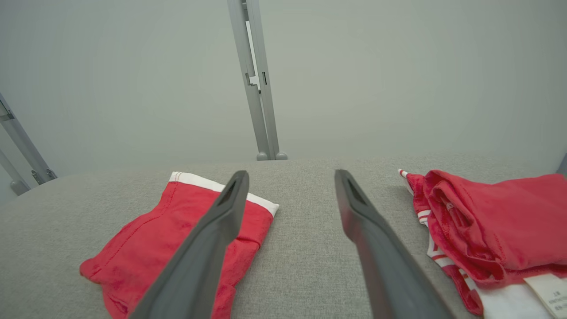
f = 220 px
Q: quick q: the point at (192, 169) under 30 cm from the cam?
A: No.
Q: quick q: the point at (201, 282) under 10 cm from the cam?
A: Yes.
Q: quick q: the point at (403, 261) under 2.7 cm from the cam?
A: No.
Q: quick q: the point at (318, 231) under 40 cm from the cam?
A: Yes.
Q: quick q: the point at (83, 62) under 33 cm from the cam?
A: No.
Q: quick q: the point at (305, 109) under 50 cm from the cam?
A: No.
